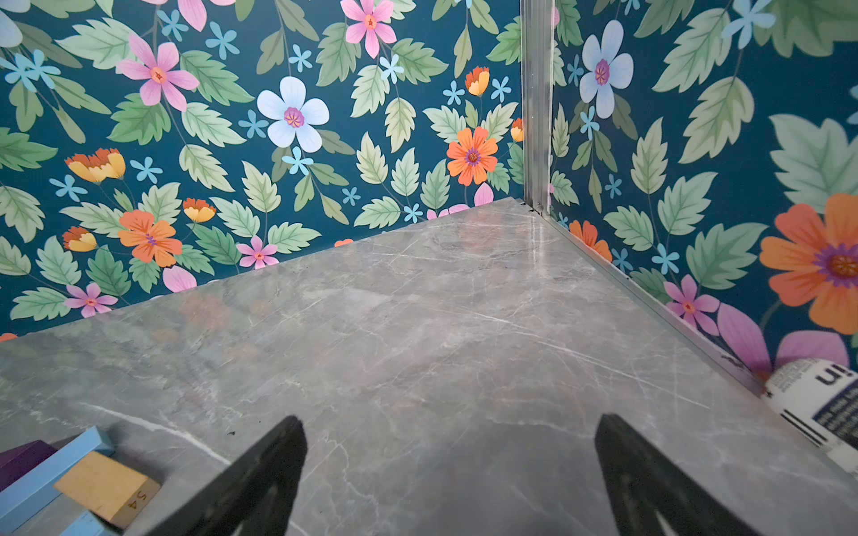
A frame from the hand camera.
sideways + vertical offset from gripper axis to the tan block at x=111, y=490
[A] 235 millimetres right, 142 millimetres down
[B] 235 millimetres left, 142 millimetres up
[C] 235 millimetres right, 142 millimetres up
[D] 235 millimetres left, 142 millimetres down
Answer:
[D]
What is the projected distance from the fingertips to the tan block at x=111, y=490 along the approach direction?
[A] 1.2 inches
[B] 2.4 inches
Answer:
[B]
